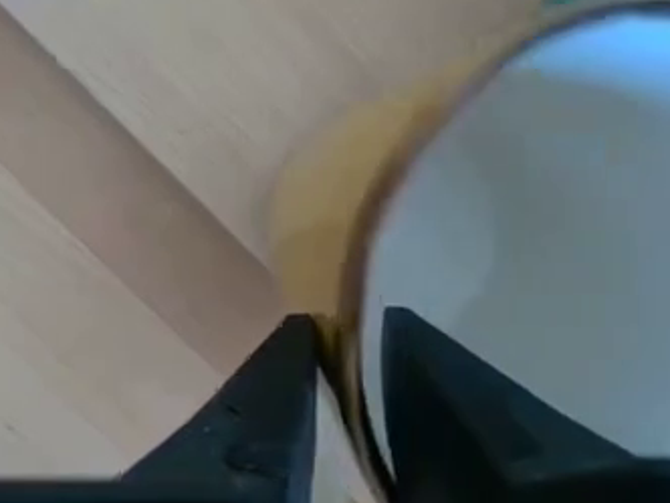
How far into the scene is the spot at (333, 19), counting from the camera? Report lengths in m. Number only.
0.209
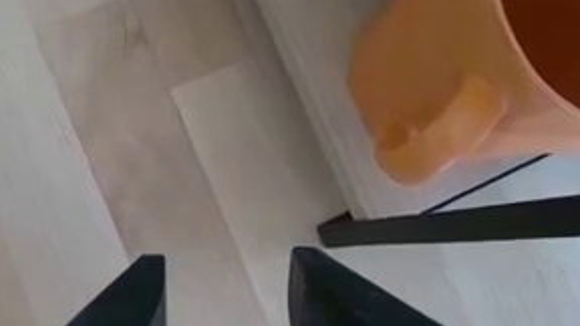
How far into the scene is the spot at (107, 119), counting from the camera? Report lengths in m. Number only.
0.281
